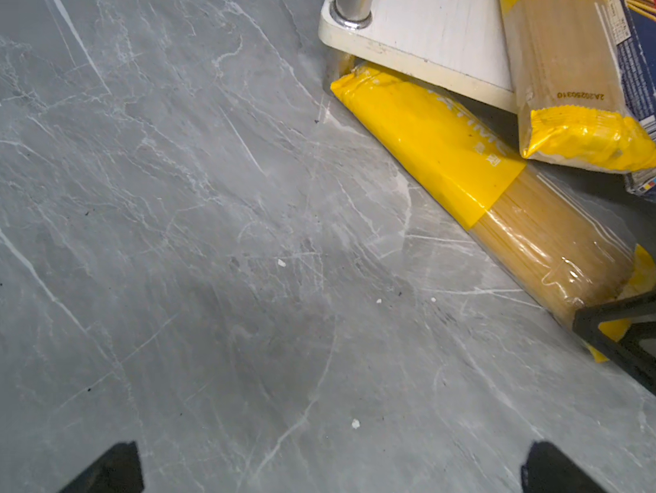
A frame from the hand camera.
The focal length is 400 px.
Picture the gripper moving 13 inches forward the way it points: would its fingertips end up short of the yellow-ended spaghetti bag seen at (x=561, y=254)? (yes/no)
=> No
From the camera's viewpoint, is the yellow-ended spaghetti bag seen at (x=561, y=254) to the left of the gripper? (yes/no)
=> No
